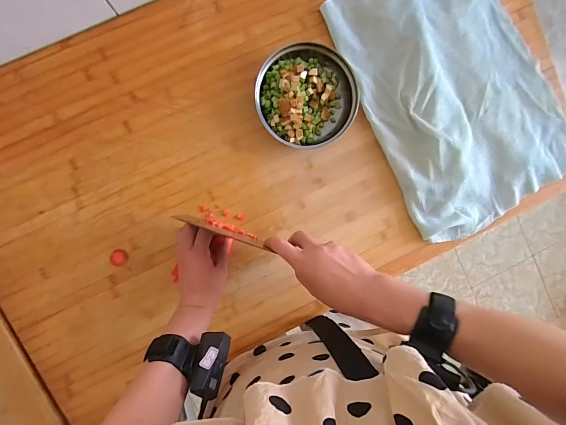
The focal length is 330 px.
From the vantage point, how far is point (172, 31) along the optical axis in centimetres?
51.3

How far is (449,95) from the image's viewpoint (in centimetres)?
53.5

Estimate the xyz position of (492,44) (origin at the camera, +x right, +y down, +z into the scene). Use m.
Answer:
(0.350, -0.280, 0.553)

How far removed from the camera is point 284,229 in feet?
1.811

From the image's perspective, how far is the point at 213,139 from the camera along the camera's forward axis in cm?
52.1

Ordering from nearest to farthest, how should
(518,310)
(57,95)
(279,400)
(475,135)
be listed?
(279,400)
(57,95)
(475,135)
(518,310)

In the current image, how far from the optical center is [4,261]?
1.675 feet

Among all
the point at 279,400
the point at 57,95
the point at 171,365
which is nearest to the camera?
the point at 279,400

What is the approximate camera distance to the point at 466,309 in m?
0.333

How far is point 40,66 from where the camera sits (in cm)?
49.8

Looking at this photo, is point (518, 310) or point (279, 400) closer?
point (279, 400)

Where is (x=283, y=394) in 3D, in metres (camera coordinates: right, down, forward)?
(0.000, 0.150, 0.273)

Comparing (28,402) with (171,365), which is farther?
(28,402)

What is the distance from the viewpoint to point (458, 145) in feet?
1.733

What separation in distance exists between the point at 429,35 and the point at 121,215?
0.557 meters

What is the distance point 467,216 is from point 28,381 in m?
0.761

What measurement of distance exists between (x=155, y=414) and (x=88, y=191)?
348 mm

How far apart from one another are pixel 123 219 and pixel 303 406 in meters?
0.402

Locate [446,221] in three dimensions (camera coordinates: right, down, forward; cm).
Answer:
(27.5, 1.4, 55.9)

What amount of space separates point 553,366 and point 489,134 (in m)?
0.397

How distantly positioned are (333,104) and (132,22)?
33.4 cm

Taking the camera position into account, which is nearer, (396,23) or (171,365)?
(171,365)

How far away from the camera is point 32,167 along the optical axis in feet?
1.672
